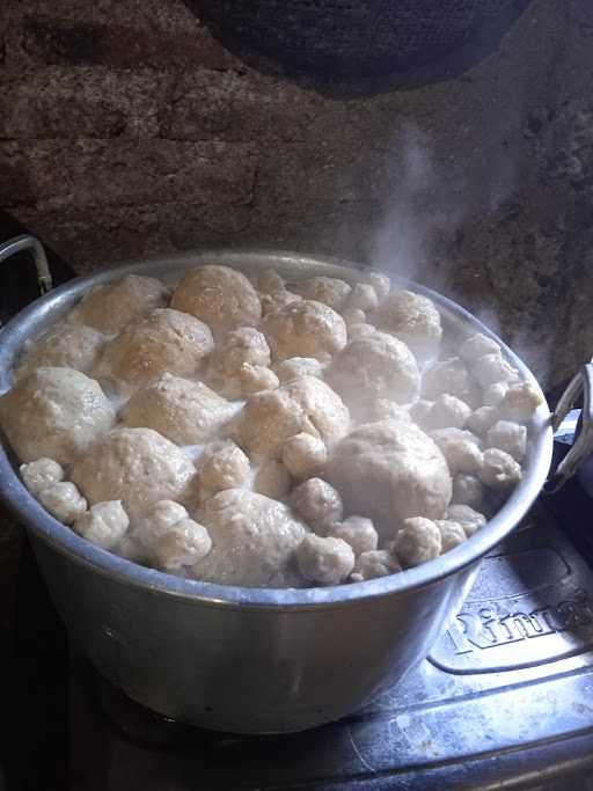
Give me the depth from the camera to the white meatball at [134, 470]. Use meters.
0.645
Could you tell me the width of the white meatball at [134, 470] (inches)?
2.8
